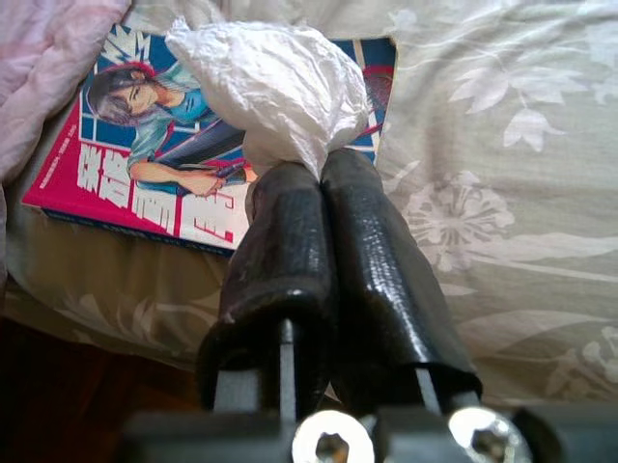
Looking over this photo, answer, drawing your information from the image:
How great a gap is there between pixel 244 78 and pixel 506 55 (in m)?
0.237

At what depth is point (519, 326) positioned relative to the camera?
7.48 inches

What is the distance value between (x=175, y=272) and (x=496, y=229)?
183 millimetres

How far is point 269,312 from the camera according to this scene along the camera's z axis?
0.245 feet

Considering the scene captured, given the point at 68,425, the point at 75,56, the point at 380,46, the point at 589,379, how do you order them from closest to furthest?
the point at 589,379 → the point at 380,46 → the point at 75,56 → the point at 68,425

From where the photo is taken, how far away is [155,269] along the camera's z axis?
0.767ft

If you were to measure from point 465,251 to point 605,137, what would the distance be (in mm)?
110

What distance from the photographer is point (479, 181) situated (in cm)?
22.0

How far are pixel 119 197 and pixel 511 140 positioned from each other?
9.32 inches

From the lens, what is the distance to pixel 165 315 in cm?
23.7

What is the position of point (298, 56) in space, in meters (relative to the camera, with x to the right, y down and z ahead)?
(-0.002, -0.041, 0.093)

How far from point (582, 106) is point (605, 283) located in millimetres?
111

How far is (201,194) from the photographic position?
0.739 feet

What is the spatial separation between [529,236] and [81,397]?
0.806 metres

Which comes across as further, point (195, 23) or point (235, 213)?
point (195, 23)

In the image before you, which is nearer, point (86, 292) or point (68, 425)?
point (86, 292)

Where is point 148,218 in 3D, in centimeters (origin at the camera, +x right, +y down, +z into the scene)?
(-9.1, -0.5, 22.4)

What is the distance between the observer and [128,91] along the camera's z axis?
0.876 ft

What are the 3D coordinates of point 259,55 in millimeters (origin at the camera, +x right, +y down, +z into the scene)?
(-11, -41, 92)

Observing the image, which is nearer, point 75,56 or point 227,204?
point 227,204

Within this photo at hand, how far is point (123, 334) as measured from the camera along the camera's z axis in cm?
26.4

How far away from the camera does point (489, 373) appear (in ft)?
0.642

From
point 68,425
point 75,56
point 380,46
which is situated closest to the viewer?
point 380,46
